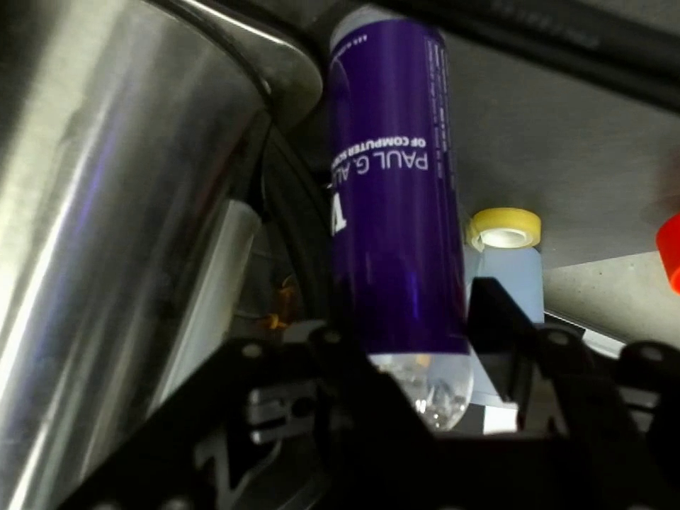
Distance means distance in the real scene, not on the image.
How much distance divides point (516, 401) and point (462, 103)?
0.549 ft

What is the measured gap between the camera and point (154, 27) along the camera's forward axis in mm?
206

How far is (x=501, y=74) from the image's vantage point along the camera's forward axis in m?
0.236

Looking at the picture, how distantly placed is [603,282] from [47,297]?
88.7 centimetres

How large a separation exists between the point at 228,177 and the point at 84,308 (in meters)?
0.078

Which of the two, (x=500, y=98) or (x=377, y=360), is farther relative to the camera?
(x=500, y=98)

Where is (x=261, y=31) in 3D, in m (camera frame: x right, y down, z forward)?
(-0.034, -0.095, 0.219)

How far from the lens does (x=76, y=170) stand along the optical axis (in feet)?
0.617

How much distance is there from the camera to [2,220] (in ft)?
0.587

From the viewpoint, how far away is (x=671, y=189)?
0.975 feet

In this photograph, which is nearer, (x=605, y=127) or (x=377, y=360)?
(x=377, y=360)

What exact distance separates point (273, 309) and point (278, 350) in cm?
24.9

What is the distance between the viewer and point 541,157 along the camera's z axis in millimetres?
292

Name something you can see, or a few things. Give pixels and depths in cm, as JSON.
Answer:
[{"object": "yellow tape roll", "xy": [507, 227], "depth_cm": 35.1}, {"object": "steel canister", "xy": [44, 213], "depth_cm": 18.3}, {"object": "purple bottle", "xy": [391, 177], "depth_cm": 16.3}]

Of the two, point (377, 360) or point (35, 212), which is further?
point (35, 212)

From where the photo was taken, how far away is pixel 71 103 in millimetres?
192

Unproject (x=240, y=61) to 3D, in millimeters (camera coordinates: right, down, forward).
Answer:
(-44, -86, 229)

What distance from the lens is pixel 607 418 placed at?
0.092m
